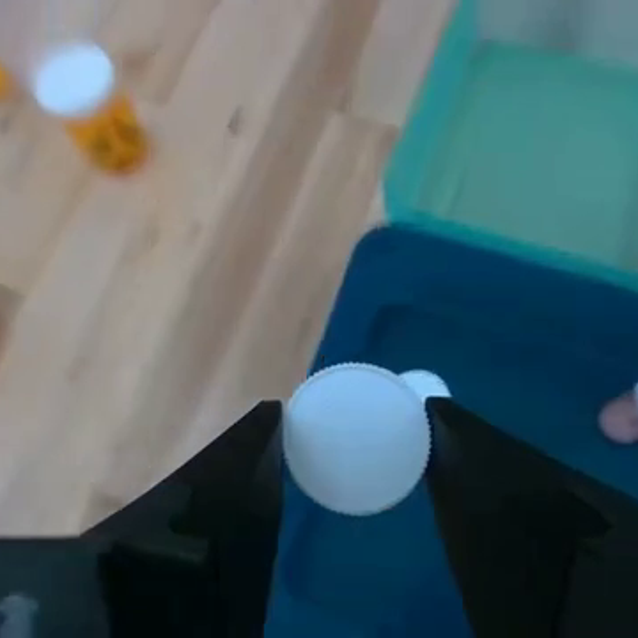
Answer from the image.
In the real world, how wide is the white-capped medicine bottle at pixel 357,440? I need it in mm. 24
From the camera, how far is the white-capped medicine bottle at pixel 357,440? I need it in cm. 9
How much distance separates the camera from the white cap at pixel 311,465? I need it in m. 0.09
